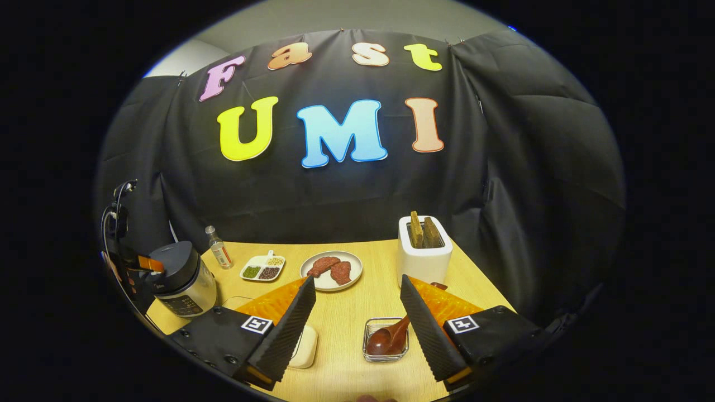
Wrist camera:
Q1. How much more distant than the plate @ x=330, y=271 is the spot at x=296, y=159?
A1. 0.212m

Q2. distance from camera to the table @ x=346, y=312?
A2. 0.379m

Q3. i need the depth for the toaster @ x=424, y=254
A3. 0.375m

